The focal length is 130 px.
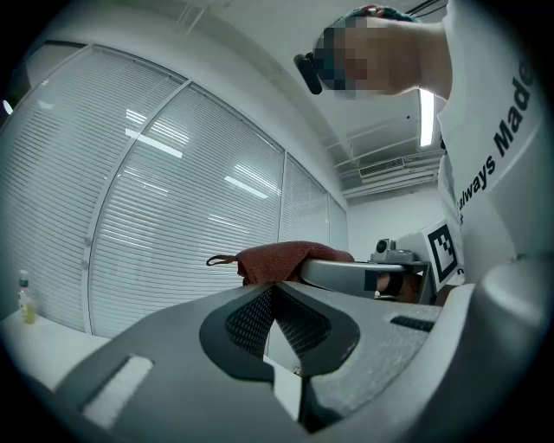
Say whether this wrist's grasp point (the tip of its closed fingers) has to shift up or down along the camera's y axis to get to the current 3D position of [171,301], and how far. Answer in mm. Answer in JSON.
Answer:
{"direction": "down", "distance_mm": 347}

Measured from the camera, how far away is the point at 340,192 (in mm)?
2475

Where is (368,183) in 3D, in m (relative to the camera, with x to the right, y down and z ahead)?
(1.739, -0.706, 2.174)

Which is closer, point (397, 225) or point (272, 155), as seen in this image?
point (272, 155)

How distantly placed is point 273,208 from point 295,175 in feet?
1.806

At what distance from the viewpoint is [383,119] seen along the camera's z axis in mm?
1440

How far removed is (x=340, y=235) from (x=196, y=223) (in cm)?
218.5

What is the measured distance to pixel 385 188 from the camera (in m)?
1.986

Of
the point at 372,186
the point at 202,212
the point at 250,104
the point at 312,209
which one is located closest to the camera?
the point at 202,212

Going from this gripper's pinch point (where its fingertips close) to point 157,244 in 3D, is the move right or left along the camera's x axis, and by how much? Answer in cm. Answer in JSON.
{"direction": "left", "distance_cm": 57.3}

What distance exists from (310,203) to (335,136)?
1648mm

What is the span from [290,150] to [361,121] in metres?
1.494

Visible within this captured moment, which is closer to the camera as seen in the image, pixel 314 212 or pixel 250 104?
pixel 250 104

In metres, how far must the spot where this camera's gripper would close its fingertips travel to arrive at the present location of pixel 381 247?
0.158

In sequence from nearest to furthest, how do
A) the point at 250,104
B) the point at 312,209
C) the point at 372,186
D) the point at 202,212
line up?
1. the point at 202,212
2. the point at 250,104
3. the point at 312,209
4. the point at 372,186

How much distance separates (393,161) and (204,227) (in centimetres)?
297.8

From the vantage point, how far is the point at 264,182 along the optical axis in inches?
40.06

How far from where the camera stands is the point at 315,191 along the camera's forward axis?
165.3cm

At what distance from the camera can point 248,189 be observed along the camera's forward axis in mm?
904

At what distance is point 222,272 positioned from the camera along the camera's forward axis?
0.701m

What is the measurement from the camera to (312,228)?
1.440 metres

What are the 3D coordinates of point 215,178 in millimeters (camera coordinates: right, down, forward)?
(-381, -258, 741)

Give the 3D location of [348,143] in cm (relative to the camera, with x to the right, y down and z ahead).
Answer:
(129.1, -141.9, 201.8)

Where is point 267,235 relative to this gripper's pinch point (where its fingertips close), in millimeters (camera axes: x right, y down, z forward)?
(-88, 61, 851)

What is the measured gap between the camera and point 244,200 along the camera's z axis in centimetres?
86.8

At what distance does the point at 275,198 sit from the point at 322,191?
3.360 feet

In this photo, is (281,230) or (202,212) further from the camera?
(281,230)
